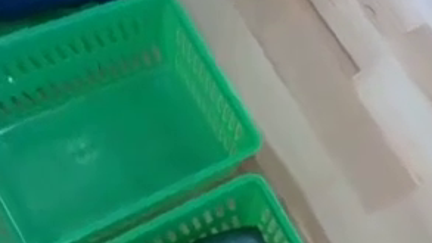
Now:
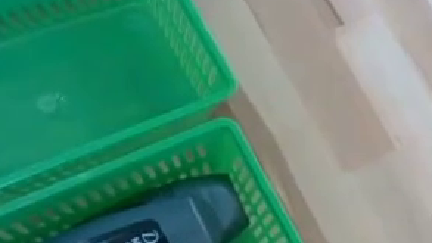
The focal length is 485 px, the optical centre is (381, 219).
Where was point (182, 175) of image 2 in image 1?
[213, 230]
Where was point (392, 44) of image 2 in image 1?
[409, 86]
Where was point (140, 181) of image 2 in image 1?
[175, 239]
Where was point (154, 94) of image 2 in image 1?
[183, 152]
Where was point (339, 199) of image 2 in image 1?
[365, 241]
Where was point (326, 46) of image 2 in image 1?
[345, 93]
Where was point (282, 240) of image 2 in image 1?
out of view
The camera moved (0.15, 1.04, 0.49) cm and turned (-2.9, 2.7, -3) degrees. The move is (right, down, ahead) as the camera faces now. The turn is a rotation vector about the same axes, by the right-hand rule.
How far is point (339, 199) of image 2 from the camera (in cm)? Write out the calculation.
In image 1: (365, 241)
Lens distortion: small
With the camera's turn undone = (365, 241) rotated by (2.9, -2.7, 3) degrees = (342, 215)
Shift in y = 215 − 199 = 16 px
Pixels from centre = 215 − 219 = -4 px
Depth = (focal length × move down − pixels from centre × move ahead) / shift = (485 × 1.04 − (-4) × 0.49) / 16 = (504.4 − (-1.96)) / 16 = 506.36 / 16 = 31.6 cm
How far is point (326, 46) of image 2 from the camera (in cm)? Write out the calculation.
In image 1: (345, 93)
Lens distortion: small
With the camera's turn undone = (345, 93) rotated by (2.9, -2.7, 3) degrees = (329, 63)
Shift in y = 63 − 46 = 17 px
Pixels from centre = 63 − 219 = -156 px
Depth = (focal length × move down − pixels from centre × move ahead) / shift = (485 × 1.04 − (-156) × 0.49) / 17 = (504.4 − (-76.44)) / 17 = 580.84 / 17 = 34.2 cm
